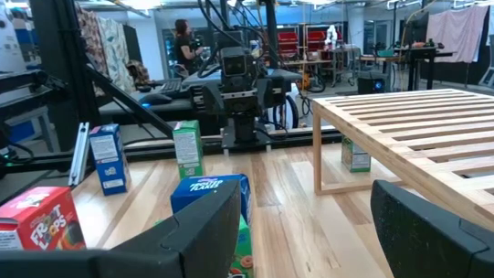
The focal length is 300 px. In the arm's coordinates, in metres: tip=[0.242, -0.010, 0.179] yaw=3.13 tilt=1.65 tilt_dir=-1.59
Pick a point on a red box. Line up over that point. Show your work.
Red box: at (34, 223)
Spot straight below the gripper: below the image
Error right in the image ≈ -0.240 m
Error up in the image ≈ 0.136 m
Image right, in the arm's axes = (cos(yaw), sin(yaw)) = (cos(3.13), sin(3.13)) = (-1.000, 0.012)
Image up, in the arm's axes = (-sin(yaw), cos(yaw)) = (-0.012, -1.000)
Move = error right · image right + error up · image up = -0.240 · (-1.000, 0.012) + 0.136 · (-0.012, -1.000) = (0.238, -0.139) m
New position = tip + move = (0.242, -0.010) + (0.238, -0.139) = (0.480, -0.149) m
Length of the move = √(0.238² + (-0.139)²) = 0.276 m
Lined up before the move (within 0.02 m)? 0.276 ≥ 0.02, so no
